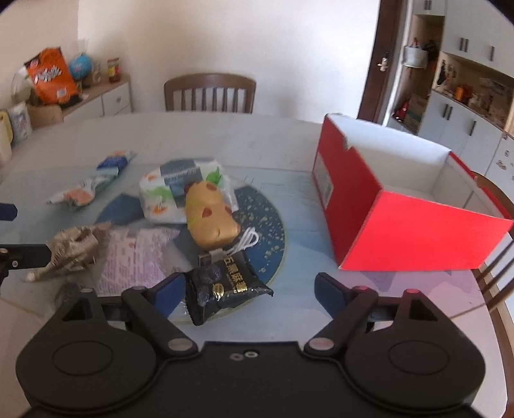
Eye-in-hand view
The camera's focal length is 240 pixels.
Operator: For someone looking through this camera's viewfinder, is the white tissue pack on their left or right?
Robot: left
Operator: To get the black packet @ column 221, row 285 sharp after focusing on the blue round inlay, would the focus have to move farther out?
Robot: no
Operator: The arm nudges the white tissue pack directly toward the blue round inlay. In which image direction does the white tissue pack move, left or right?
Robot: right
